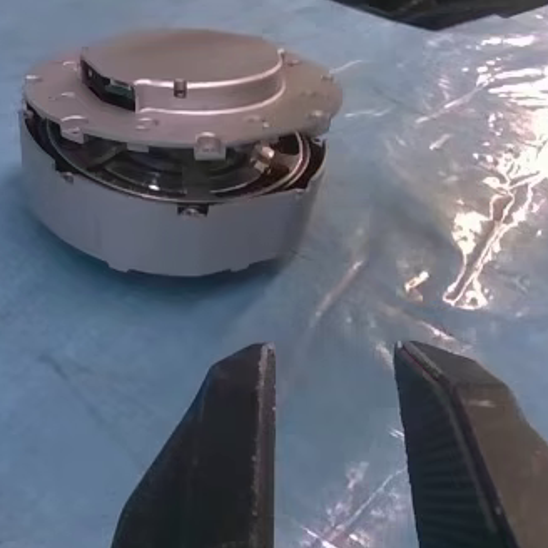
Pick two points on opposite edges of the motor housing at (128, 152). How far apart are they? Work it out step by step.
True size ≈ 8.7 cm
Edges: (22, 152), (324, 152)
Size in the image = 324 - 22 = 302 px
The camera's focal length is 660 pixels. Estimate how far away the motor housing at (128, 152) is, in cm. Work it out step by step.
Distance = focal length * true size / size in the image = 660 * 8.7 / 302 = 19.0 cm
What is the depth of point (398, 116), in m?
0.311
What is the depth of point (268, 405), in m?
0.082
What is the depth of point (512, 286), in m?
0.230
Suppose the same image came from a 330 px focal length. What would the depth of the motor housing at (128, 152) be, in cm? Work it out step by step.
Distance = focal length * true size / size in the image = 330 * 8.7 / 302 = 9.5 cm
